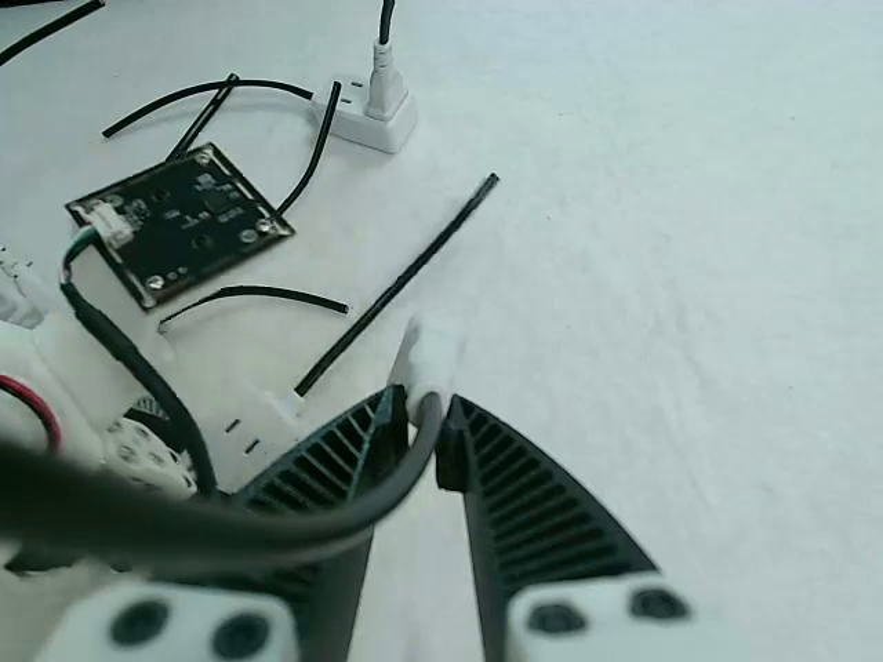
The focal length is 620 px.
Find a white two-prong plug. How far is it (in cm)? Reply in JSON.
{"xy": [375, 116], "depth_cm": 33.7}
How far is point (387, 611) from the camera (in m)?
0.24
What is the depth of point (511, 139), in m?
0.34
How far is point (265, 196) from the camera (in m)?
0.34
